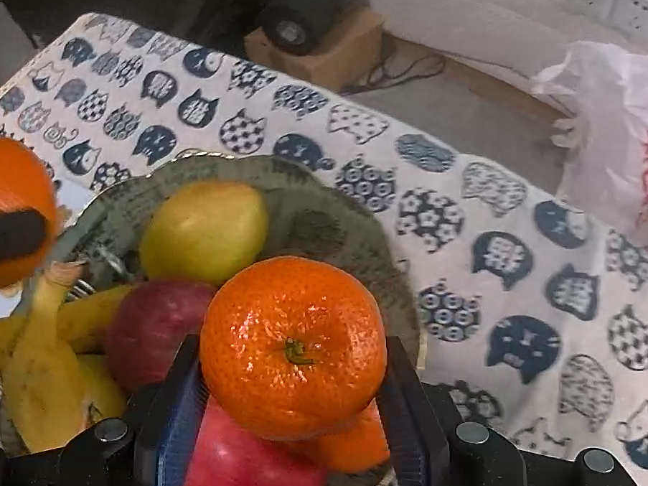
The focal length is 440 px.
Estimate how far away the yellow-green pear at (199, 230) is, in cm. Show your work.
Actual size ≈ 7.2 cm
Edges: (146, 225), (267, 238)
Apparent size = √((267 − 146)² + (238 − 225)²) = 122 px
Distance = focal length × actual size / apparent size = 440 × 7.2 / 122 = 26.0 cm
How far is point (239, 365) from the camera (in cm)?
9.4
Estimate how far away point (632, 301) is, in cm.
20.5
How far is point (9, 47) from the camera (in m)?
1.320
